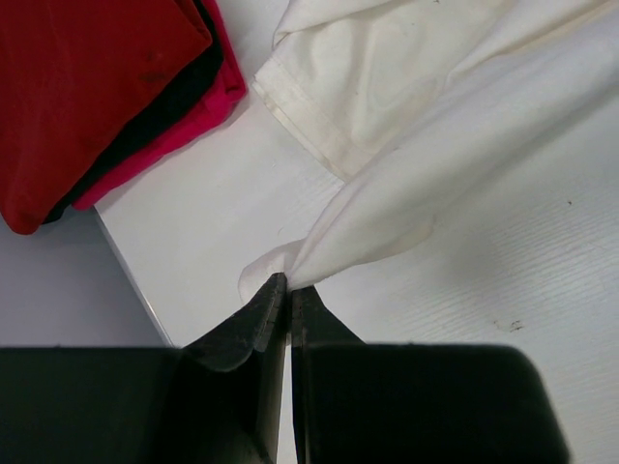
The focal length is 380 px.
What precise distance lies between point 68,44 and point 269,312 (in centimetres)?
26.4

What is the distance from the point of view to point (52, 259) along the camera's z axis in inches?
15.08

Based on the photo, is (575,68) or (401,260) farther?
(401,260)

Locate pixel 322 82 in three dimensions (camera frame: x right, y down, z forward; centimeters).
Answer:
(1.1, -10.3, 25.0)

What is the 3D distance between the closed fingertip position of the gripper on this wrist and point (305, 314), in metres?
0.050

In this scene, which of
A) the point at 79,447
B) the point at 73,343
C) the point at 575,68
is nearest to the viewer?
the point at 79,447

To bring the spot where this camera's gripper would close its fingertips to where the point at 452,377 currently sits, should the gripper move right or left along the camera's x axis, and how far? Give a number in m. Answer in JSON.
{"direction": "right", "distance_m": 0.018}

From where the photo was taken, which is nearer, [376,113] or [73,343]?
[376,113]

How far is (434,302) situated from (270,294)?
0.594 ft

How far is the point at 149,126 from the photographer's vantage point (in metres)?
0.283

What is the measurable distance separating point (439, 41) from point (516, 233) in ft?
0.424

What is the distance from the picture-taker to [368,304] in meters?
0.285

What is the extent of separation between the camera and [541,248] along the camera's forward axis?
232 mm

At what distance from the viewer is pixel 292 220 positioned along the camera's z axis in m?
0.298

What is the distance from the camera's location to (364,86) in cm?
24.8

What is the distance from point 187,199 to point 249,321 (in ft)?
0.868

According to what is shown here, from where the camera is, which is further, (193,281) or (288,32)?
(193,281)

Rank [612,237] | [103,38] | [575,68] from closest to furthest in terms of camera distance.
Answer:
[575,68] < [612,237] < [103,38]

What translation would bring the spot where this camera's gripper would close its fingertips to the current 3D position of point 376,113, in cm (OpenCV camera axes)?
(5.2, -9.9, 9.9)

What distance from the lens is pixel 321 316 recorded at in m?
0.099

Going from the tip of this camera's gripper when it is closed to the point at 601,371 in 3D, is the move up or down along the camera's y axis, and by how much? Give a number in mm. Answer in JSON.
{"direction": "down", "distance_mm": 66}

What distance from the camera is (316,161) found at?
0.281 metres

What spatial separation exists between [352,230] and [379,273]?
113mm

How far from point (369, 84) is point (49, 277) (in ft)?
1.153

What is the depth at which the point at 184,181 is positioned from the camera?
0.335 m

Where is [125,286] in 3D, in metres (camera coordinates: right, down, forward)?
(-0.205, 0.055, 0.427)

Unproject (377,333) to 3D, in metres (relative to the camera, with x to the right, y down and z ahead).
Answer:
(0.055, 0.073, 0.287)
